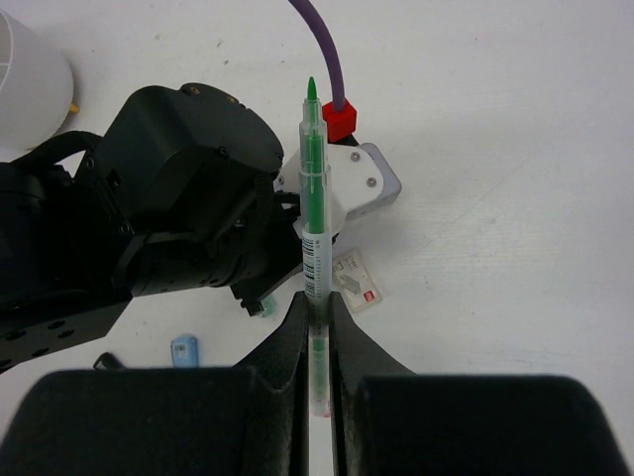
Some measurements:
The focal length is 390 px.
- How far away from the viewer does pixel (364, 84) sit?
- 15.9 inches
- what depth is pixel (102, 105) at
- 19.2 inches
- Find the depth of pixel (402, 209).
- 14.9 inches
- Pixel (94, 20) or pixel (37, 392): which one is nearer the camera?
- Pixel (37, 392)
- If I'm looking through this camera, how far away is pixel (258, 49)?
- 17.4 inches
